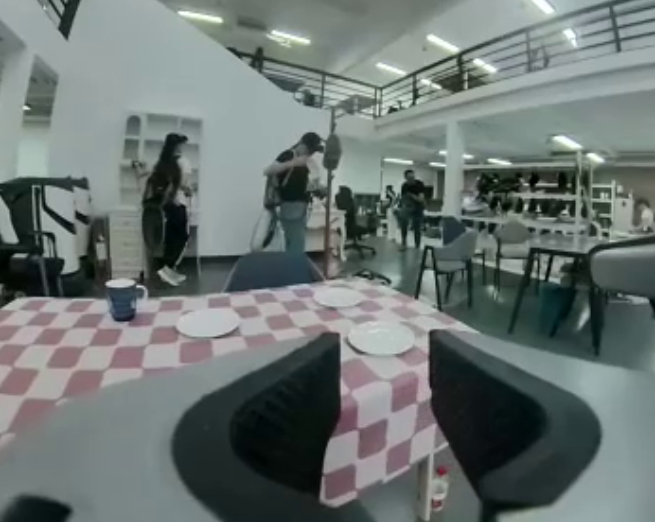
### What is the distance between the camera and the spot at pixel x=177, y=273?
3.22m.

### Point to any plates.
x=385, y=339

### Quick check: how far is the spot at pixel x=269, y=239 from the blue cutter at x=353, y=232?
I can't see the blue cutter here.

